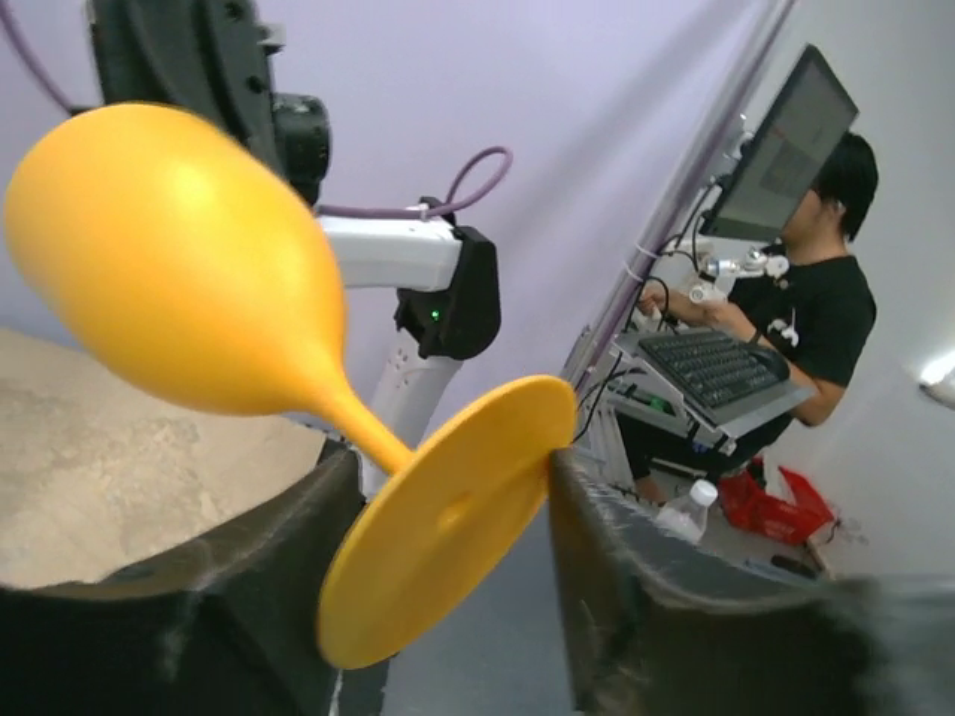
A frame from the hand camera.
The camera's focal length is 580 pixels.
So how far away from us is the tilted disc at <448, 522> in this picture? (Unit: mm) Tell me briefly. About 124 mm.
